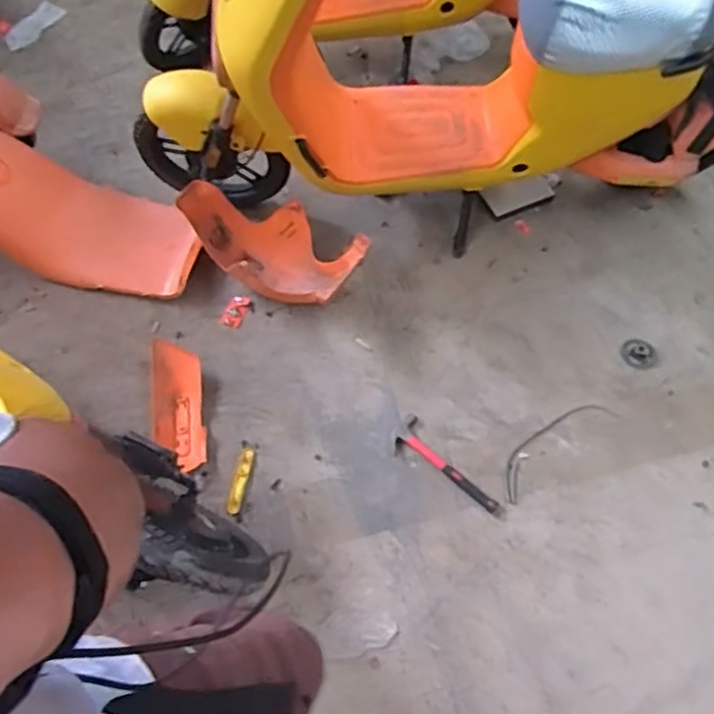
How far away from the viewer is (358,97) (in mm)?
1558

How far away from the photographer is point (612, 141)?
146.2 cm

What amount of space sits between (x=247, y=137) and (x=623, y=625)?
1.24 m

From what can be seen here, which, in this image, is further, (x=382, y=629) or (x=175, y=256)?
(x=175, y=256)

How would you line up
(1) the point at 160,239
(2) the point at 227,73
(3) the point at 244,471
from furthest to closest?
(1) the point at 160,239 → (3) the point at 244,471 → (2) the point at 227,73

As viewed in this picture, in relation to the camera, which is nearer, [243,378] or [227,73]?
[227,73]

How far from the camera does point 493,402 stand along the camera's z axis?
1.51 meters

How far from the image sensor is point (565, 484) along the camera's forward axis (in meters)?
1.42

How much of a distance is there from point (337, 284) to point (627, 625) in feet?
3.04

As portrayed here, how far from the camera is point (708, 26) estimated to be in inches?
46.90

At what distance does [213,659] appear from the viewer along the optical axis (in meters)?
0.62

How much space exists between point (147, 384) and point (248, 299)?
303mm

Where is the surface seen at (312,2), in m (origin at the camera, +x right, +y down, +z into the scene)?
(-0.073, -0.586, 1.114)

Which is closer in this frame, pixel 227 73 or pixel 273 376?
pixel 227 73

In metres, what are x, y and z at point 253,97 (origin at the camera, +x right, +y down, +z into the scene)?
(-0.199, -0.495, 1.288)

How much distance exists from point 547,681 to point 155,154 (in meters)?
1.39

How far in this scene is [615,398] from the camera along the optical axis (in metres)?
1.52

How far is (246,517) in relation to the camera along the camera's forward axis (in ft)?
4.58

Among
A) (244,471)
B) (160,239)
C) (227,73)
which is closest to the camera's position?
(227,73)

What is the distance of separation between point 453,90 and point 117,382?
1.04 m

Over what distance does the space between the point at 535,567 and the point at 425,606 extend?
0.24 metres

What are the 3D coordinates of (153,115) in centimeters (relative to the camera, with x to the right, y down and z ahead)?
(-43.2, -51.2, 143.2)

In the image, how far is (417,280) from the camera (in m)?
1.66
